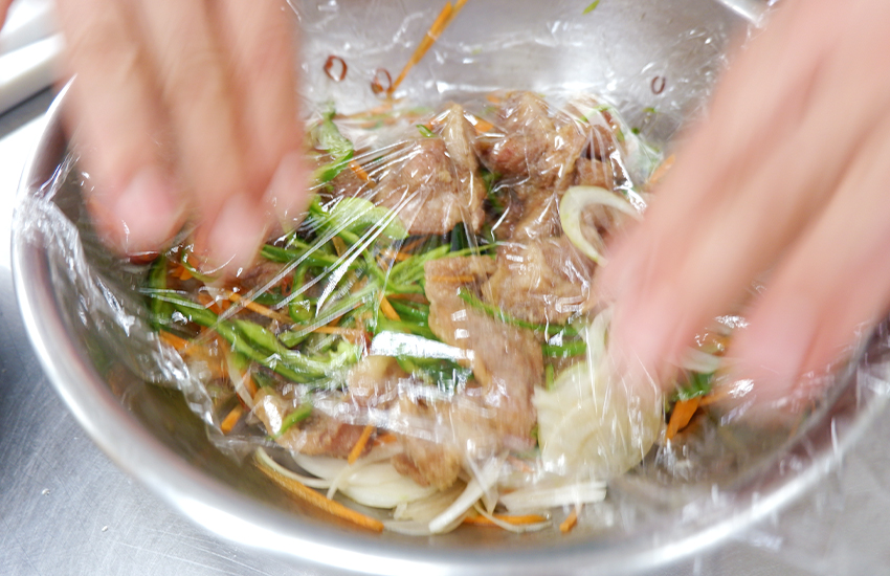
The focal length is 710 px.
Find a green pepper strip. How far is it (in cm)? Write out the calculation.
Location: (245, 340)
Edges: (153, 294), (318, 376)
Span in pixels = √((318 - 153)² + (376 - 294)²) = 184 px
Physical span ≈ 6.0 cm
Distance = focal length · physical span / span in pixels = 710 · 6.0 / 184 = 23.2 cm
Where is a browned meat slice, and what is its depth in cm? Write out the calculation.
Location: (489, 351)
Edges: (445, 259), (527, 445)
Span in pixels = √((527 - 445)² + (445 - 259)²) = 203 px
Physical span ≈ 6.4 cm
Distance = focal length · physical span / span in pixels = 710 · 6.4 / 203 = 22.4 cm
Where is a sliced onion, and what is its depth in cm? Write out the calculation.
Location: (554, 496)
Edges: (501, 502), (604, 490)
Span in pixels = √((604 - 501)² + (502 - 490)²) = 104 px
Physical span ≈ 3.3 cm
Distance = focal length · physical span / span in pixels = 710 · 3.3 / 104 = 22.5 cm
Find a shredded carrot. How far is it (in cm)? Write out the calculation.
Location: (319, 500)
Edges: (257, 464), (381, 531)
Span in pixels = √((381 - 257)² + (531 - 464)²) = 141 px
Physical span ≈ 4.4 cm
Distance = focal length · physical span / span in pixels = 710 · 4.4 / 141 = 22.2 cm
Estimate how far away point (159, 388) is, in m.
0.225
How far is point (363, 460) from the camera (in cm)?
22.7
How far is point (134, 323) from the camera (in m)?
0.228
